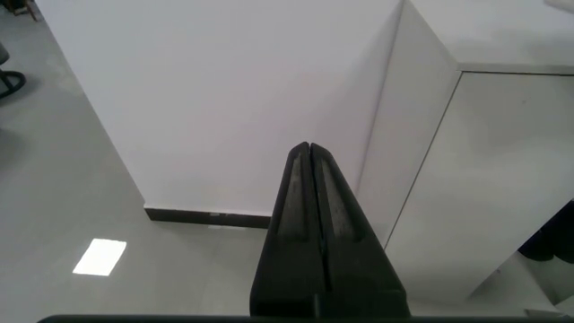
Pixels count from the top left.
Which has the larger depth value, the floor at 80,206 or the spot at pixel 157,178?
The floor at 80,206.

